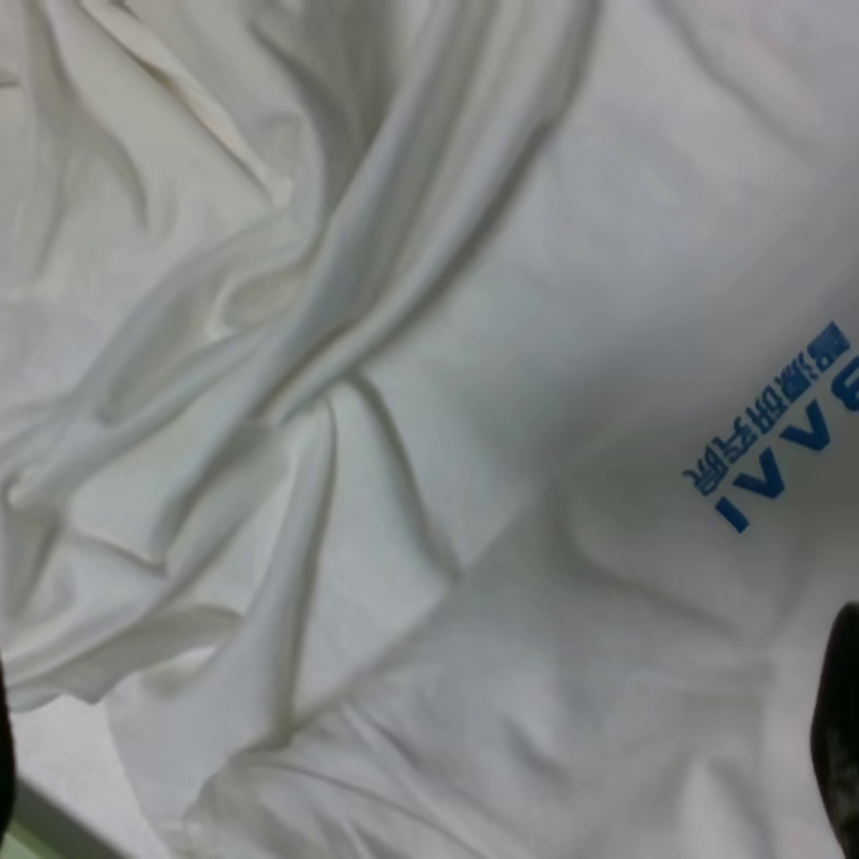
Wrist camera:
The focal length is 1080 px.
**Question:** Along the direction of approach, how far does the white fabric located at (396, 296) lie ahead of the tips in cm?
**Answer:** 17.1

